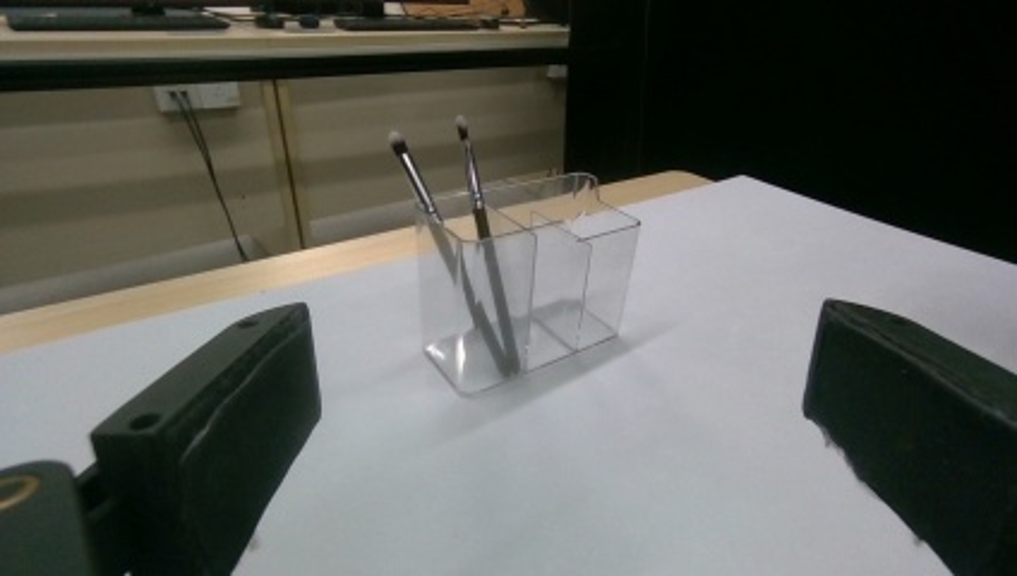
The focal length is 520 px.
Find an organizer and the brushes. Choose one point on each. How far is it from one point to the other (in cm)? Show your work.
Organizer: pixel (528, 282), depth: about 28.5 cm
Brushes: pixel (478, 200), depth: about 30.5 cm
Difference across the image: about 5.6 cm
Depth difference = 30.5 - 28.5 = 2.0 cm
Total distance = sqrt(difference across the image^2 + depth difference^2) = sqrt(5.6^2 + 2.0^2) = 5.9 cm
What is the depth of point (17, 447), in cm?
25.7
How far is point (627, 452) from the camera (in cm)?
27.3
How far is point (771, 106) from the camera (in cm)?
115.8
